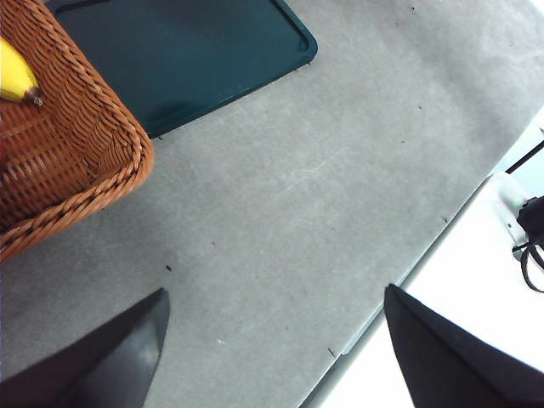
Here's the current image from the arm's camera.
If the brown woven basket located at <80, 152> slid sideways at a constant speed, which way, right or left, would get it out of the photo sooner?
a: left
b: right
Answer: a
Would cropping away the left half of this picture keep the banana located at <19, 87> in view?
a: yes
b: no
Answer: b
Which direction of camera yaw, left or right, would take the brown woven basket located at <80, 152> farther from the middle of the image?
a: right
b: left
Answer: a
